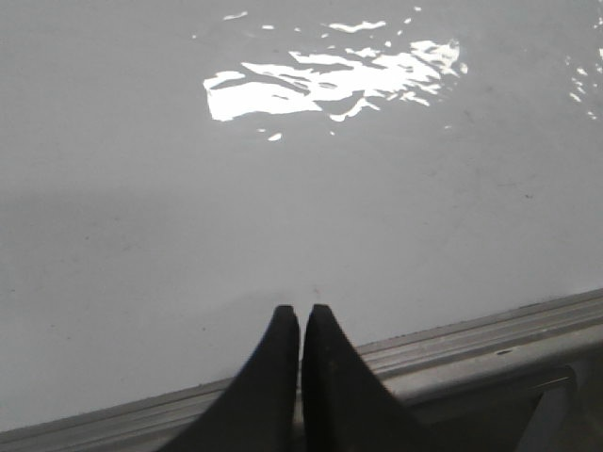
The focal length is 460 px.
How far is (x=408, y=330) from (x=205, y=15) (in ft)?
0.42

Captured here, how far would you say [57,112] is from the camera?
15.3 centimetres

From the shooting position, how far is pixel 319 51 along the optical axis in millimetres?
170

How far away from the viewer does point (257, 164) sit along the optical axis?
0.16 metres

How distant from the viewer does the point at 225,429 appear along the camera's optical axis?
0.07 meters

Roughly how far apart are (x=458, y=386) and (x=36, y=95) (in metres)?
0.16

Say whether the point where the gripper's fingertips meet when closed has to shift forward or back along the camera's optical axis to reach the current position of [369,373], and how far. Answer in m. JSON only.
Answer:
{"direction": "back", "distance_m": 0.033}

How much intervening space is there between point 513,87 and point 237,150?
0.353 ft

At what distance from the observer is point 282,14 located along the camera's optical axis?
0.17 metres

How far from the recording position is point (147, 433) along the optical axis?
0.13 m

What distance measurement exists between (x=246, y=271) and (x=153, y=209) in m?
0.04

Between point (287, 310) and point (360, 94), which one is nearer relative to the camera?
point (287, 310)

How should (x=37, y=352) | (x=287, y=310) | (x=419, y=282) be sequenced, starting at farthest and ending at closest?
(x=419, y=282) > (x=37, y=352) > (x=287, y=310)

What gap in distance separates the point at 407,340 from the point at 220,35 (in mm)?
123

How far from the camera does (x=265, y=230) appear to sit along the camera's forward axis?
0.16 m

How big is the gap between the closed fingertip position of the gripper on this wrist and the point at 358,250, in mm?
51

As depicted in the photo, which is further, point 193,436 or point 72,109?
point 72,109

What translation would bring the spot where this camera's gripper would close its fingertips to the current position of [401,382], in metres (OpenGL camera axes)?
(0.031, -0.021, -0.028)

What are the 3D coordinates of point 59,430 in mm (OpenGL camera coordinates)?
(-68, -63, -132)

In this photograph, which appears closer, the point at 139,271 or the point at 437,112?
the point at 139,271

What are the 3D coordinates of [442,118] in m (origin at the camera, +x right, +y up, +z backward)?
(0.052, 0.033, -0.172)

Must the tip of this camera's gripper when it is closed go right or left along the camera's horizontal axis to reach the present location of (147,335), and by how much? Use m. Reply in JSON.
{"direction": "left", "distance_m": 0.047}

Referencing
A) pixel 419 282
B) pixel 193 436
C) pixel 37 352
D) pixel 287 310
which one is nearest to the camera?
pixel 193 436

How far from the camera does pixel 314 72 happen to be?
16.9 centimetres

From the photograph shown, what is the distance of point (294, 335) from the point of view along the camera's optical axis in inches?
3.75

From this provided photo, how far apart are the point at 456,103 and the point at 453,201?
37 millimetres

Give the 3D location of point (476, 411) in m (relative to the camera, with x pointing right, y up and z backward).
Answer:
(0.053, -0.063, -0.144)
